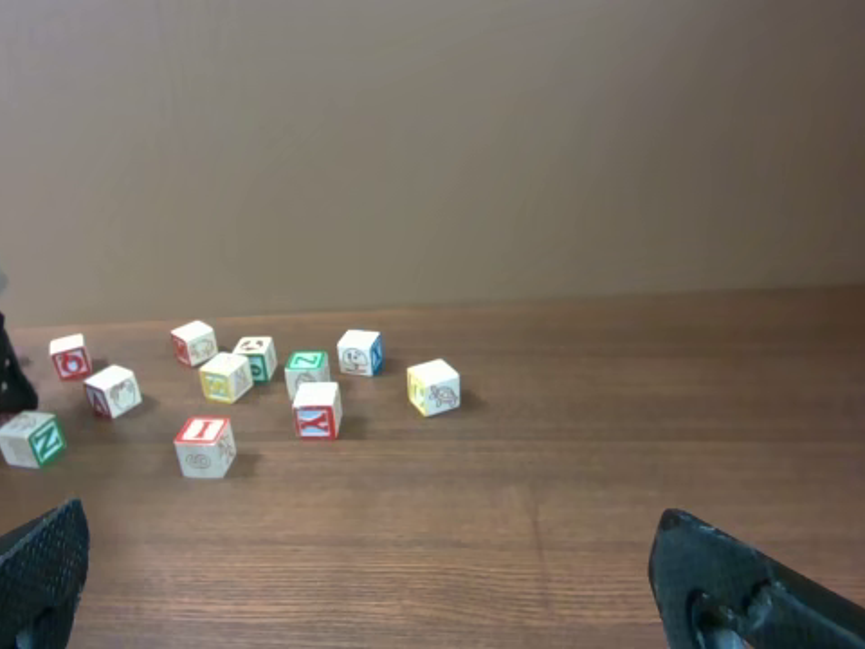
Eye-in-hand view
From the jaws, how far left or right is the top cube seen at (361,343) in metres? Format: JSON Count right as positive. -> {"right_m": -0.009}
